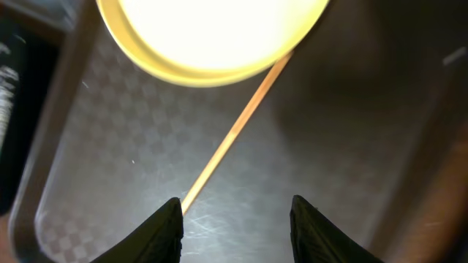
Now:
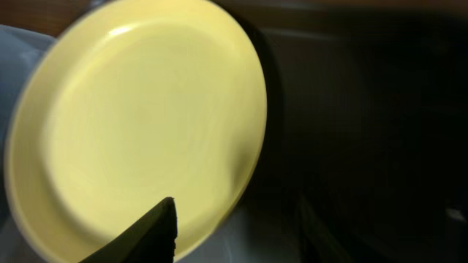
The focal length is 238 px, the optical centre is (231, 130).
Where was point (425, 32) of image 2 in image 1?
out of view
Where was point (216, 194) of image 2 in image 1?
[287, 31]
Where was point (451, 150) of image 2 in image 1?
out of view
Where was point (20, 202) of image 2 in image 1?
[112, 27]
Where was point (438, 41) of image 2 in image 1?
out of view
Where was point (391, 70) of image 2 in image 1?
out of view
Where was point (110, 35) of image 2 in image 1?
out of view
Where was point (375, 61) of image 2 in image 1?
out of view
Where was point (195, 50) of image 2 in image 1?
out of view
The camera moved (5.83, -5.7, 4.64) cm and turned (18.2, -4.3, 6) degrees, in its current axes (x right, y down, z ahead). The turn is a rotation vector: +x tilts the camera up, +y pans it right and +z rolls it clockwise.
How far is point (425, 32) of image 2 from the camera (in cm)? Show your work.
Match in image 1: out of view, so can't triangulate
Estimated depth ≈ 13.4 cm
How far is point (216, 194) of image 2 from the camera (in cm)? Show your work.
Match in image 1: (287, 31)
Lens distortion: small
Corrected for the turn = (287, 31) rotated by (-18.2, 4.3, -6) degrees = (295, 105)
Disparity in y = 105 − 194 = -89 px
Pixels from centre = 105 − 130 = -25 px
Depth = (focal length × move down − pixels from centre × move ahead) / disparity = (238 × (-5.7) − (-25) × 4.64) / (-89) = (-1356.6 − (-116)) / (-89) = -1240.6 / (-89) = 13.9 cm
